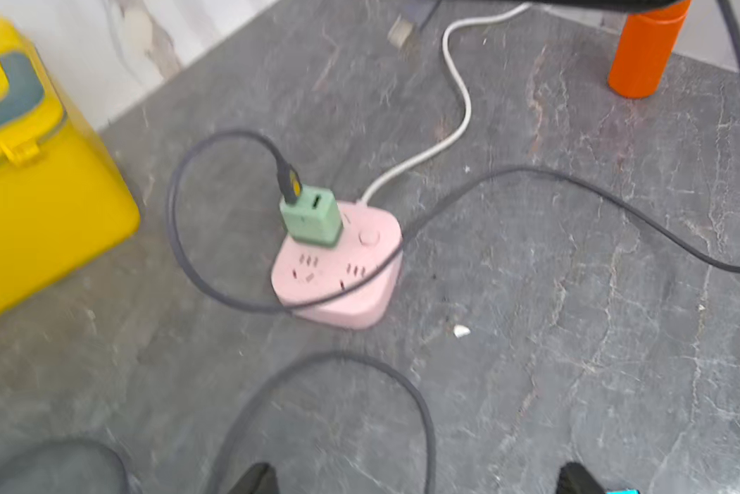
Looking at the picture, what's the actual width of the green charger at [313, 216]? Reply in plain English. Probably around 2.0 in.
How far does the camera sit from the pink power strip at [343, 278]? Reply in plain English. Somewhere near 14.9 in.
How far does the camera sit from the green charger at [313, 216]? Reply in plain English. I'd say 14.6 in.
